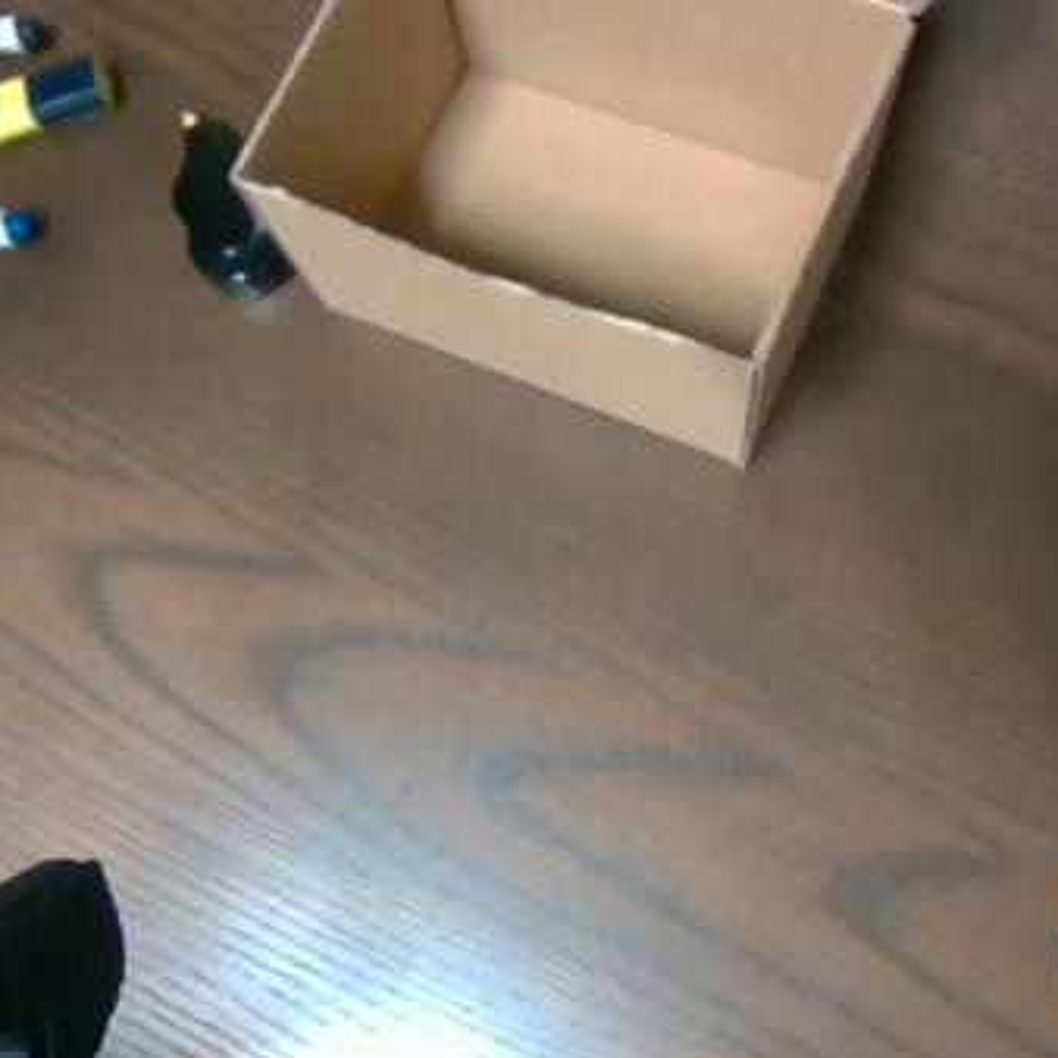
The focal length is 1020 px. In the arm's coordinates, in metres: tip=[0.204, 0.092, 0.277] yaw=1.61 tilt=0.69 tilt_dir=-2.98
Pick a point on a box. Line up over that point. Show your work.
Box: at (549, 176)
Going straight down, the gripper lands at: (664, 852)
Offset right in the picture: about -0.046 m
Offset up in the picture: about 0.282 m
Picture right, in the arm's axes = (cos(yaw), sin(yaw)) = (cos(1.61), sin(1.61)) = (-0.039, 0.999)
Picture up, in the arm's axes = (-sin(yaw), cos(yaw)) = (-0.999, -0.039)
Move = offset right * picture right + offset up * picture up = -0.046 * (-0.039, 0.999) + 0.282 * (-0.999, -0.039) = (-0.280, -0.057) m
Target = tip + move = (0.204, 0.092) + (-0.280, -0.057) = (-0.076, 0.035) m
Length of the move = sqrt((-0.280)^2 + (-0.057)^2) = 0.286 m
Lined up already (within 0.02 m)? 0.286 >= 0.02, so no
